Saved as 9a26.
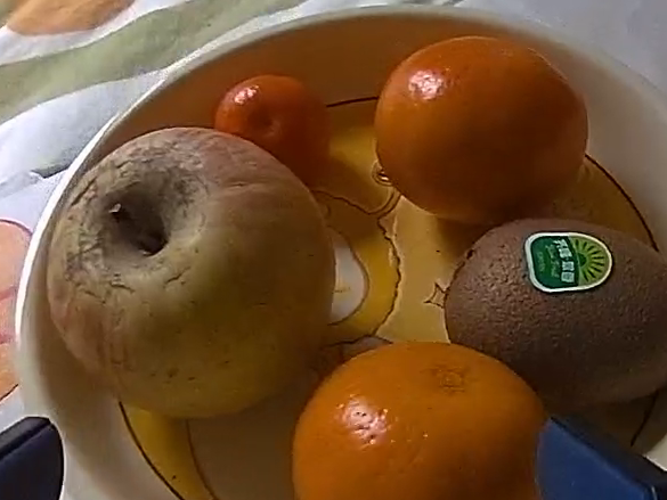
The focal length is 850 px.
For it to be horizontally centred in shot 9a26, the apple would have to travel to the right.
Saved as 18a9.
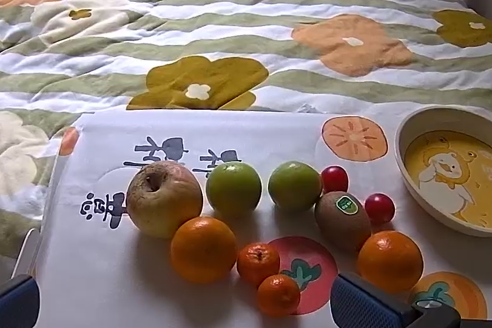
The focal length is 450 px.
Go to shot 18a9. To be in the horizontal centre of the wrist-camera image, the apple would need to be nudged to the right.
